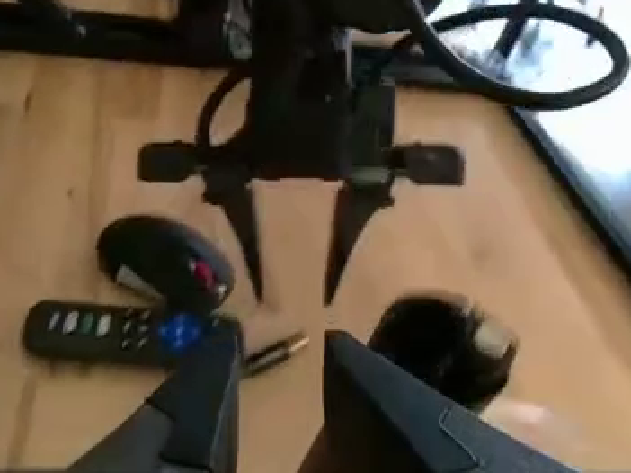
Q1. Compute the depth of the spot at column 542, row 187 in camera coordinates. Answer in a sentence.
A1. Along the camera's viewing axis, the spot at column 542, row 187 is 25.1 inches out.

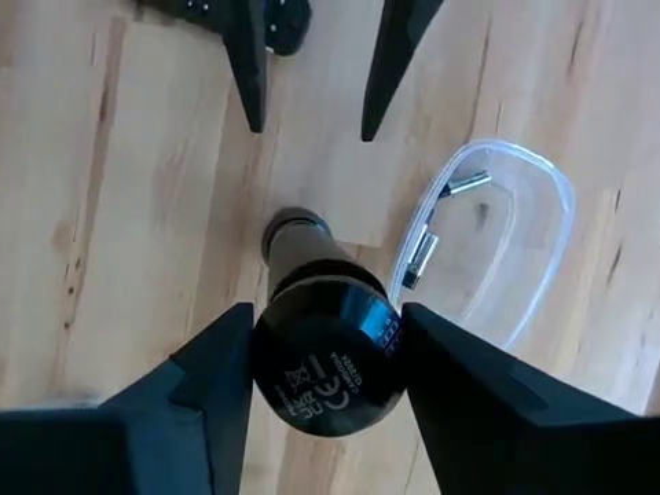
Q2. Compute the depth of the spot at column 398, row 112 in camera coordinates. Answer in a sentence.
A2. Along the camera's viewing axis, the spot at column 398, row 112 is 13.2 inches out.

